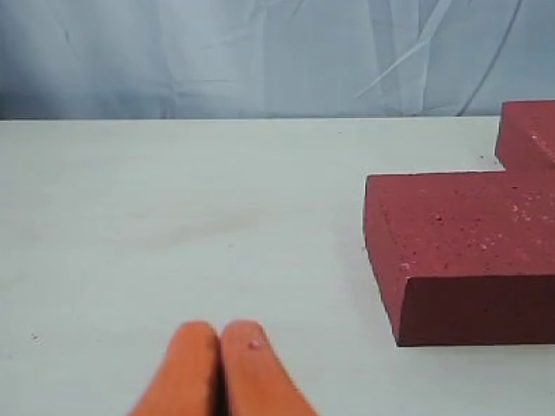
Please report the left/right offset of the brick near x=510, y=257 from the gripper.
Right 0.162 metres
fingertips to the brick near x=510, y=257, forward component along the gripper's pointing direction only?
0.245 metres
